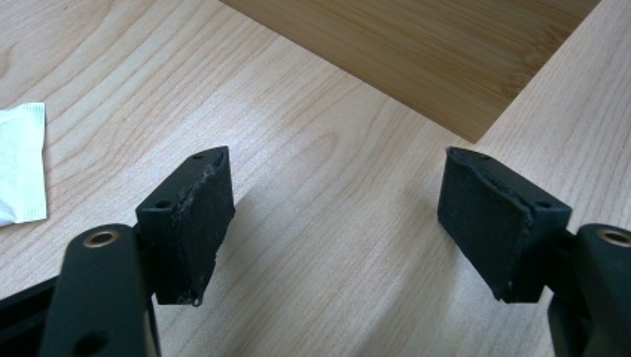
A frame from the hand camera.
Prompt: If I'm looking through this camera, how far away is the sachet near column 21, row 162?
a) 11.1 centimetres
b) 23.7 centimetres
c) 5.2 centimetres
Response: a

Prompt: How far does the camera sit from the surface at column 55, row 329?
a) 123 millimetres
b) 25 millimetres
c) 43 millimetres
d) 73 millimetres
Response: c

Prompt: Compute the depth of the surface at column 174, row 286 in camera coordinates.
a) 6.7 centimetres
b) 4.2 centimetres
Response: a

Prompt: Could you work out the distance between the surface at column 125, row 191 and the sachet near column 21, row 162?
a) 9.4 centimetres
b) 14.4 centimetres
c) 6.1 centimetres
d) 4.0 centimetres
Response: d

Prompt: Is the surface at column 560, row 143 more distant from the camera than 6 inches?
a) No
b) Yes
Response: a

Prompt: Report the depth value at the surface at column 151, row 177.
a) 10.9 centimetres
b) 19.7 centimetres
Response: a

